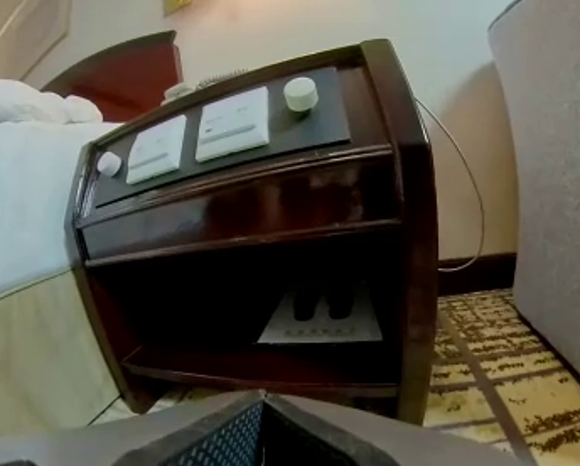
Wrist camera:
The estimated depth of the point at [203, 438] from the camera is 0.059 meters.
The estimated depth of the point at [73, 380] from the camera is 0.301 meters.
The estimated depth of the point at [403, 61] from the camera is 0.658 meters.
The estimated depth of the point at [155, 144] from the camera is 0.303 meters.
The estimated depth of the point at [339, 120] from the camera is 0.254 meters.
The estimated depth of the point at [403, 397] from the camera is 0.251 meters.
